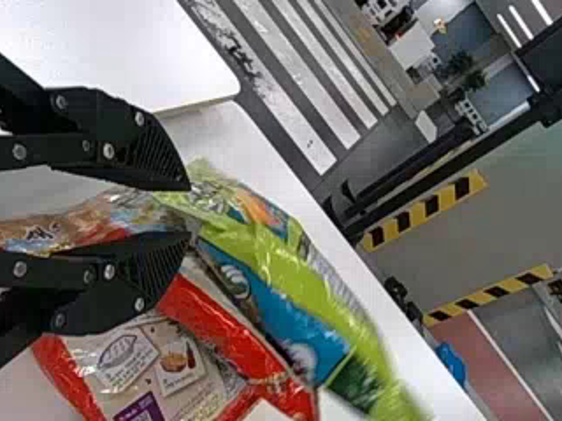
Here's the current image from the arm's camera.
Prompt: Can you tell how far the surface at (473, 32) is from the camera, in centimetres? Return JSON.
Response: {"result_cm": 1141.8}

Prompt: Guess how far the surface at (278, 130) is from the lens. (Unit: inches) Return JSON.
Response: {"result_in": 92.6}

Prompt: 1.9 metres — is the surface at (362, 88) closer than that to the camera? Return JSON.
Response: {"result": false}

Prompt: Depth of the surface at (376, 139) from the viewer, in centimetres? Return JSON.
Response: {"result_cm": 388.4}

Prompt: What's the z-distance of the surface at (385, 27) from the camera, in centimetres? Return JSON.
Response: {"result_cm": 875.5}

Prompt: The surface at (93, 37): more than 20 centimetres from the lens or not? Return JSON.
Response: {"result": true}

